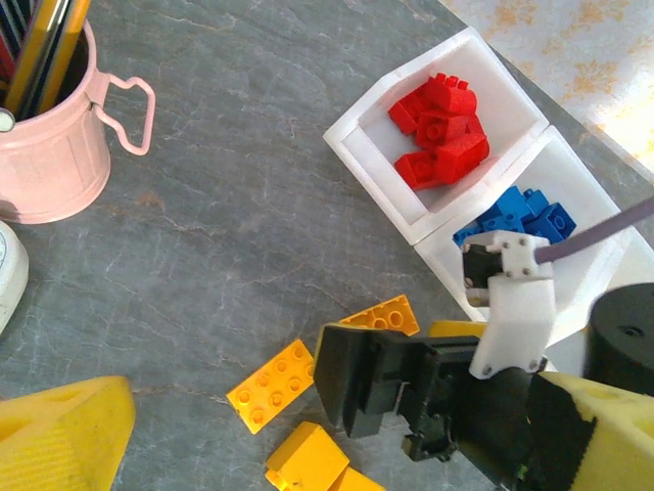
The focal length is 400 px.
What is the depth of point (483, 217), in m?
0.399
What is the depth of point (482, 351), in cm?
19.9
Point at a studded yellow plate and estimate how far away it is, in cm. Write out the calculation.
Pixel: (271, 386)
Endpoints: (261, 367), (289, 403)
Size in the image = sqrt((289 - 261)**2 + (403 - 367)**2) = 46 px
True size ~ 3.2 cm
Depth = focal length * true size / size in the image = 400 * 3.2 / 46 = 27.8 cm
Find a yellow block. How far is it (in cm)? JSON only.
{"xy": [307, 460], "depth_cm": 25.1}
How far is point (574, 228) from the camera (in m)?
0.398
